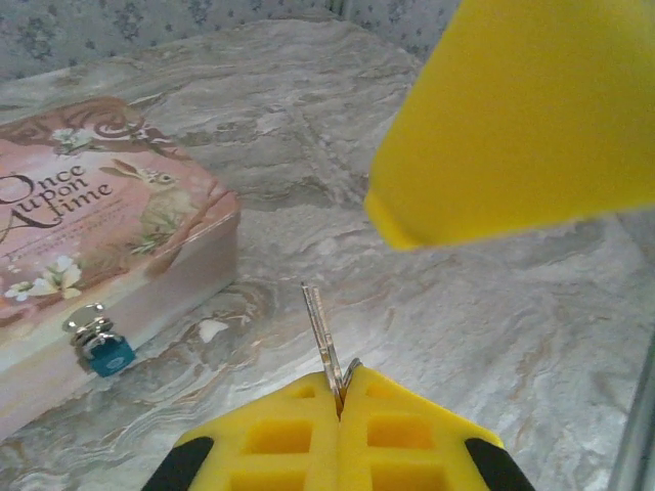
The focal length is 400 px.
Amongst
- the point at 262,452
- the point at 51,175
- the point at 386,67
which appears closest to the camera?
the point at 262,452

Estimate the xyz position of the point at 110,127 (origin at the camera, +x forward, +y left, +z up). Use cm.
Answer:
(31.5, 17.6, 9.4)

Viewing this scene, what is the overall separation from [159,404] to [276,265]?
0.15 m

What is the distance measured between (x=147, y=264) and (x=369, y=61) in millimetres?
549

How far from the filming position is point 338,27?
0.72m

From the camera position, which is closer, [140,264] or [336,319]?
[140,264]

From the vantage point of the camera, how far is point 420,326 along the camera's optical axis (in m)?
0.35

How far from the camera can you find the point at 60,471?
0.785ft

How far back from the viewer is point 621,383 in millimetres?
347

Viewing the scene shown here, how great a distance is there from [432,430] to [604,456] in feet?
1.08

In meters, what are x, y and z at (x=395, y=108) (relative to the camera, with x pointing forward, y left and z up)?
(0.575, -0.090, 0.197)

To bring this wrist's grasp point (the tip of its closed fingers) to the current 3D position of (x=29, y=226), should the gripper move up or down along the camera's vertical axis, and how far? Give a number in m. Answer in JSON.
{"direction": "up", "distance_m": 0.047}

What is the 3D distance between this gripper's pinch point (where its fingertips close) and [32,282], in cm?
21.4

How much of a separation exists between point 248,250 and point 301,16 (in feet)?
1.81

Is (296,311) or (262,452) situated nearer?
(262,452)

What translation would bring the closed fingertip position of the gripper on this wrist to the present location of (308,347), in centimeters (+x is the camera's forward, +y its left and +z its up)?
(22.5, 2.0, -4.5)

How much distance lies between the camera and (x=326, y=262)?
0.38m

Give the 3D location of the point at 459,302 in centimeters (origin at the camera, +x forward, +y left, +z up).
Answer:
(37.3, -11.8, -5.2)

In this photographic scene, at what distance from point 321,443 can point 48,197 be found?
279 millimetres

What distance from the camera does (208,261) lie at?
29.2 centimetres

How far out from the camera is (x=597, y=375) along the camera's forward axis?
347 mm

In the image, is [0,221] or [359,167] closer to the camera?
[0,221]

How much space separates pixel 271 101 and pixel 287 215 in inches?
8.16

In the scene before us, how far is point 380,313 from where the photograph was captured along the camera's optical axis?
35.0cm

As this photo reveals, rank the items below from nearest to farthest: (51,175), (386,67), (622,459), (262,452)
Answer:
(262,452), (51,175), (622,459), (386,67)

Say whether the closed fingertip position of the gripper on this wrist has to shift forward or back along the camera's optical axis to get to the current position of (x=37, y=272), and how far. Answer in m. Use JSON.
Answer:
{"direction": "forward", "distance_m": 0.134}

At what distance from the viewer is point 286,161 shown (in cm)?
45.9
